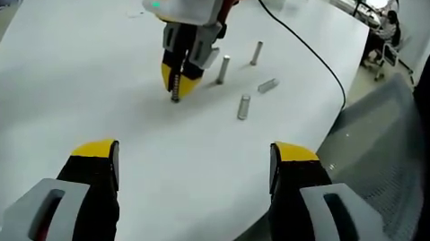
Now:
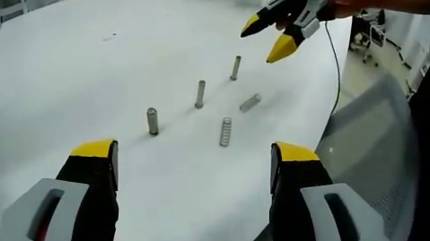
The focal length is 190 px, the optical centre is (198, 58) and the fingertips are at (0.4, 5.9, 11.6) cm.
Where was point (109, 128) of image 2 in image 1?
[125, 98]
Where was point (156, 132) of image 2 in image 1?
[177, 99]
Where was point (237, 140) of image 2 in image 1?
[254, 116]
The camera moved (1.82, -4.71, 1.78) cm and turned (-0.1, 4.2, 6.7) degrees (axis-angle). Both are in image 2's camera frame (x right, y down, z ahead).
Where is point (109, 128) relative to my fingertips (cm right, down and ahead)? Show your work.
In image 1: (125, 98)
Lens distortion: too large to triangulate
Depth ≈ 27.7 cm
Right of the camera ≈ -14.8 cm
Down from the camera ≈ 11.8 cm
From the fingertips = (right, down, depth) - fingertips = (-14.8, 11.8, 27.7) - (0.4, 5.9, 11.6) = (-15.2, 5.9, 16.1) cm
Between the fingers? no
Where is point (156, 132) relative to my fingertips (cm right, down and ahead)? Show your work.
In image 1: (177, 99)
Lens distortion: too large to triangulate
Depth ≈ 27.8 cm
Right of the camera ≈ -6.5 cm
Down from the camera ≈ 11.7 cm
From the fingertips = (right, down, depth) - fingertips = (-6.5, 11.7, 27.8) - (0.4, 5.9, 11.6) = (-6.9, 5.8, 16.2) cm
Between the fingers? no
